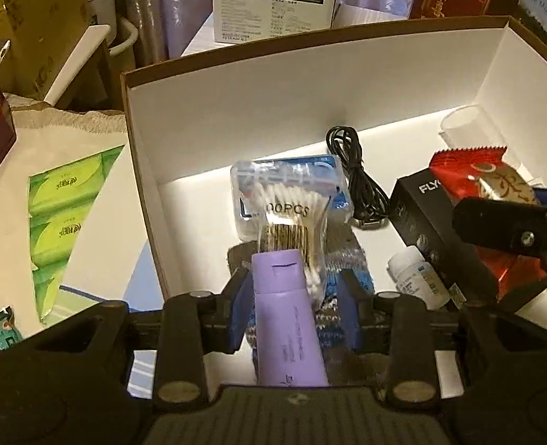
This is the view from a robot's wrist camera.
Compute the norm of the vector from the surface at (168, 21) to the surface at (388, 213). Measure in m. ~1.384 m
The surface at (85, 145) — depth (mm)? ~699 mm
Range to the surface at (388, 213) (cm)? ~30.3 cm
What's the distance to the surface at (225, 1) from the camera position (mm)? ~382 mm
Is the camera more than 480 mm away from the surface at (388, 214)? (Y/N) N
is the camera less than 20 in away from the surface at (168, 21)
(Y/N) N
